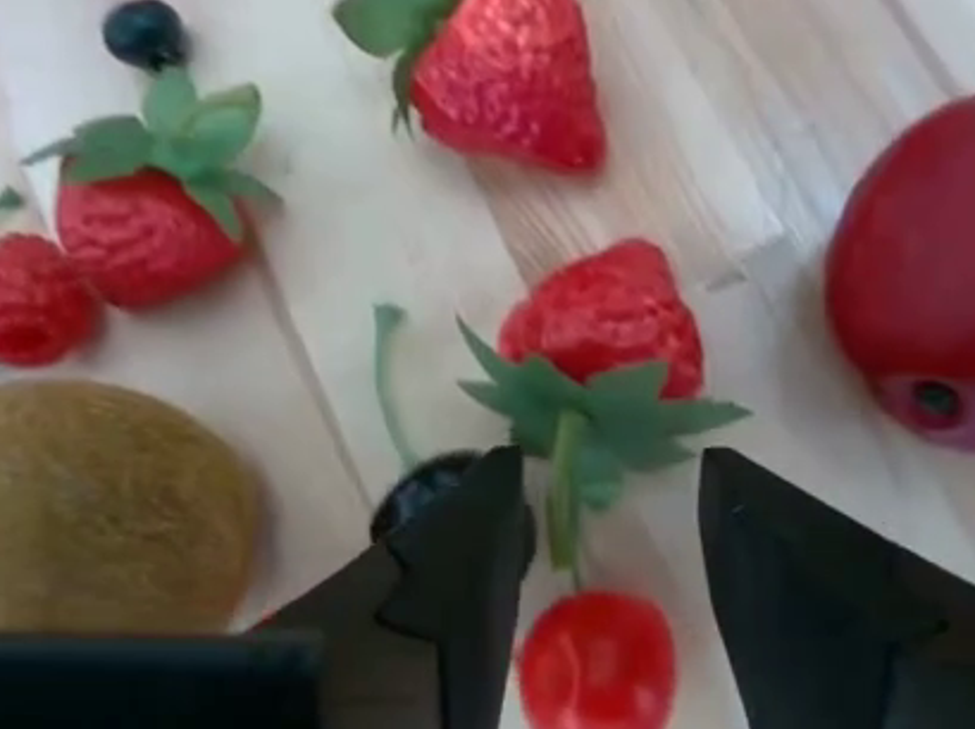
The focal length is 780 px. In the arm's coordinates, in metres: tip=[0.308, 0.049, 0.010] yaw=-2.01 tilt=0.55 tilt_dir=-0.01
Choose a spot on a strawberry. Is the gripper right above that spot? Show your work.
Strawberry: pixel (477, 20)
Where the gripper would land: (623, 477)
Error right in the image ≈ -0.021 m
Error up in the image ≈ 0.070 m
Image right, in the arm's axes = (cos(yaw), sin(yaw)) = (cos(-2.01), sin(-2.01)) = (-0.425, -0.905)
Image up, in the arm's axes = (-sin(yaw), cos(yaw)) = (0.905, -0.425)
Move = error right * image right + error up * image up = -0.021 * (-0.425, -0.905) + 0.070 * (0.905, -0.425) = (0.072, -0.011) m
Target = tip + move = (0.308, 0.049) + (0.072, -0.011) = (0.380, 0.038) m
Length of the move = sqrt(0.072^2 + (-0.011)^2) = 0.073 m
Lined up (within 0.02 m)? 0.073 >= 0.02, so no
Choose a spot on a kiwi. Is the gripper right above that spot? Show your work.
Kiwi: pixel (27, 506)
Where the gripper would land: (623, 477)
Error right in the image ≈ -0.073 m
Error up in the image ≈ -0.004 m
Image right, in the arm's axes = (cos(yaw), sin(yaw)) = (cos(-2.01), sin(-2.01)) = (-0.425, -0.905)
Image up, in the arm's axes = (-sin(yaw), cos(yaw)) = (0.905, -0.425)
Move = error right * image right + error up * image up = -0.073 * (-0.425, -0.905) + (-0.004) * (0.905, -0.425) = (0.027, 0.068) m
Target = tip + move = (0.308, 0.049) + (0.027, 0.068) = (0.335, 0.117) m
Length of the move = sqrt(0.027^2 + 0.068^2) = 0.073 m
Lined up (within 0.02 m)? 0.073 >= 0.02, so no
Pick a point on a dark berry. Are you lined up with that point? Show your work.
Dark berry: pixel (144, 34)
Where the gripper would land: (623, 477)
Error right in the image ≈ -0.094 m
Error up in the image ≈ 0.085 m
Image right, in the arm's axes = (cos(yaw), sin(yaw)) = (cos(-2.01), sin(-2.01)) = (-0.425, -0.905)
Image up, in the arm's axes = (-sin(yaw), cos(yaw)) = (0.905, -0.425)
Move = error right * image right + error up * image up = -0.094 * (-0.425, -0.905) + 0.085 * (0.905, -0.425) = (0.117, 0.049) m
Target = tip + move = (0.308, 0.049) + (0.117, 0.049) = (0.425, 0.098) m
Length of the move = sqrt(0.117^2 + 0.049^2) = 0.127 m
Lined up (within 0.02 m)? 0.127 >= 0.02, so no
